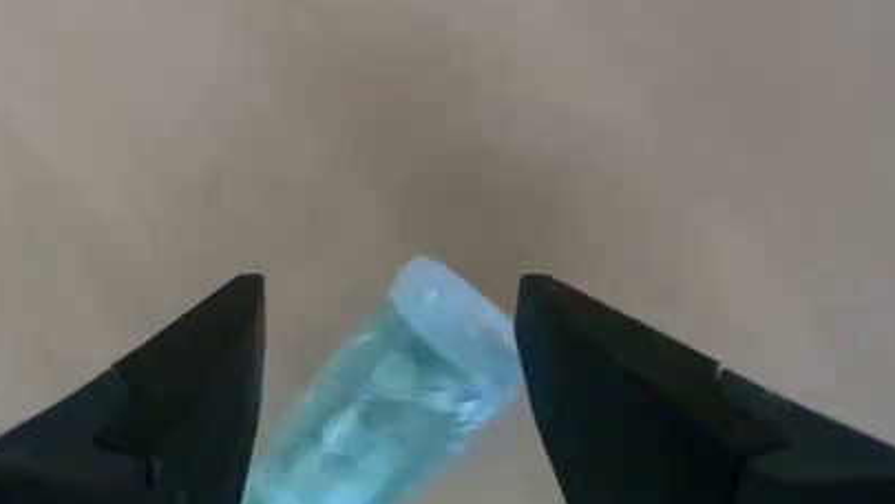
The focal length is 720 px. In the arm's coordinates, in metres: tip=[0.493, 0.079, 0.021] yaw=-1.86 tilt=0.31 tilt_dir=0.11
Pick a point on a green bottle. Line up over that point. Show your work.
Green bottle: at (374, 414)
Where the gripper would land: (416, 265)
Offset right in the picture ≈ -0.007 m
Offset up in the picture ≈ -0.026 m
Picture right, in the arm's axes = (cos(yaw), sin(yaw)) = (cos(-1.86), sin(-1.86)) = (-0.285, -0.958)
Picture up, in the arm's axes = (-sin(yaw), cos(yaw)) = (0.958, -0.285)
Move = offset right × picture right + offset up × picture up = -0.007 × (-0.285, -0.958) + (-0.026) × (0.958, -0.285) = (-0.023, 0.014) m
Goal = tip + move = (0.493, 0.079) + (-0.023, 0.014) = (0.470, 0.093) m
Distance to move = √((-0.023)² + 0.014²) = 0.027 m
Lined up before the move (within 0.02 m)? 0.027 ≥ 0.02, so no
